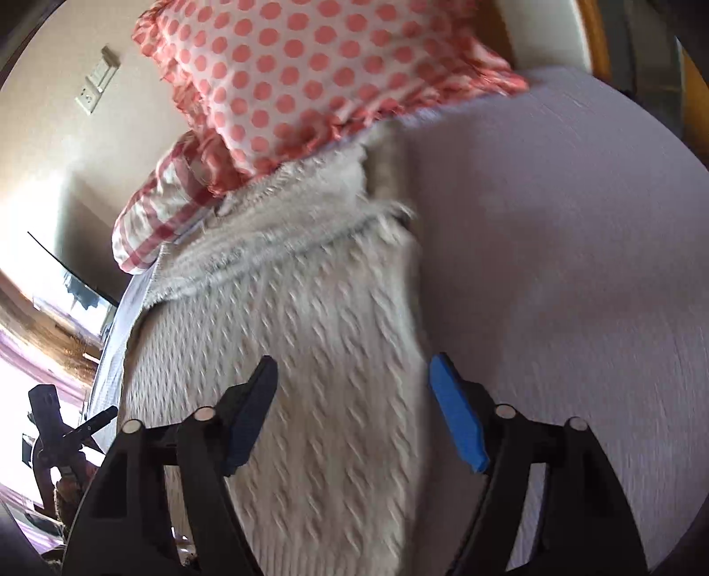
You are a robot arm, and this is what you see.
The camera is separated from the point at (353, 401) by 14.2 cm.
The point at (305, 158) is at a depth of 36.1 cm.
The point at (333, 233) is at a depth of 22.0 cm.
